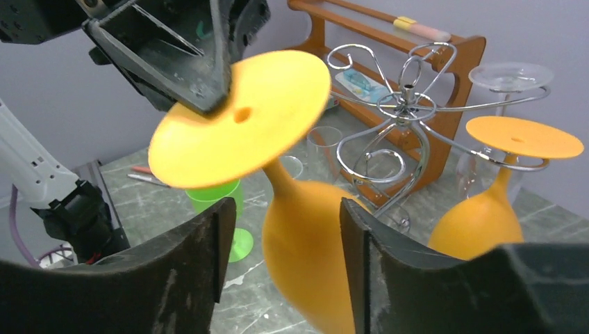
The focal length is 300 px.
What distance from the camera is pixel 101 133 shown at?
0.757 meters

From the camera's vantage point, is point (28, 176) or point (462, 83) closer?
point (28, 176)

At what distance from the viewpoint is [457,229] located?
10.34 inches

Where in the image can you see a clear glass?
[510,76]

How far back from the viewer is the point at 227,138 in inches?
4.30

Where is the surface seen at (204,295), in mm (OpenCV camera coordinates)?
(-31, 43, 99)

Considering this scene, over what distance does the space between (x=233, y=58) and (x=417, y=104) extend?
0.681 ft

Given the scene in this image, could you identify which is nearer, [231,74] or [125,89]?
[231,74]

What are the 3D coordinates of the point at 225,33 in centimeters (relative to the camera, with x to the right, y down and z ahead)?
(-3.6, -6.4, 14.4)

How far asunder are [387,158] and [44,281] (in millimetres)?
730

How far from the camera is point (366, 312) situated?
0.091 metres

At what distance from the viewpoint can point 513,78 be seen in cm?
29.1

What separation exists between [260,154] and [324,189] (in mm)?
75

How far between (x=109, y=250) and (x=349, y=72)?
0.629m

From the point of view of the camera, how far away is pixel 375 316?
80mm

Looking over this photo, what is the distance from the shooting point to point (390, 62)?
732 millimetres

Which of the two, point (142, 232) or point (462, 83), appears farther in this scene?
point (142, 232)

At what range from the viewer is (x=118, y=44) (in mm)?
140
